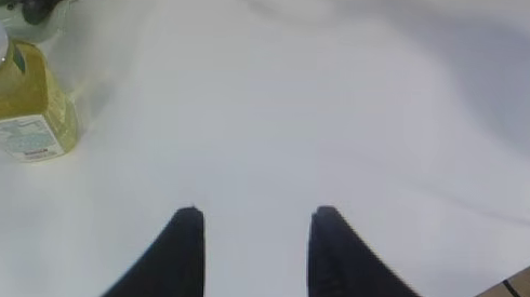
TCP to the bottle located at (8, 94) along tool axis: 0.234 m
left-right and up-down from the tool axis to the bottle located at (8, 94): 0.165 m left, 0.050 m down
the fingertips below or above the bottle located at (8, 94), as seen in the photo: below
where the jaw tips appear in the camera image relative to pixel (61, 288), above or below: above
